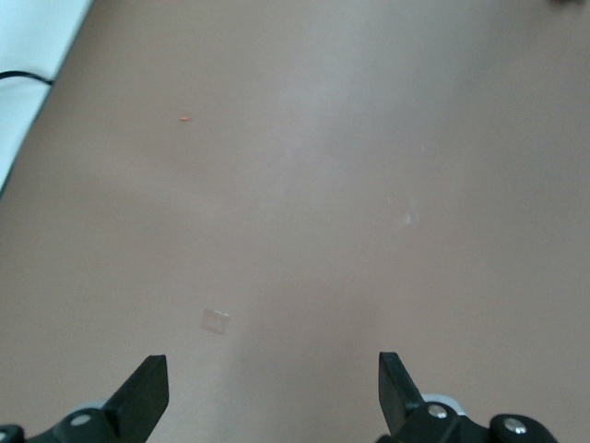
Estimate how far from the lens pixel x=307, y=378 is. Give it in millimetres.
About 399 millimetres.

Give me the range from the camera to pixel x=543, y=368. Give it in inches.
About 15.7 inches.

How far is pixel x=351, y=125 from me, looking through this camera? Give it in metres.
About 0.407 metres.

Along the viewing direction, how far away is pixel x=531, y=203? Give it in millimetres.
About 404 millimetres.

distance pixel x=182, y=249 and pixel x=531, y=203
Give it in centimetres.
About 40.1 centimetres.

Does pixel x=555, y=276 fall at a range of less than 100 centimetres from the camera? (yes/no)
Yes.

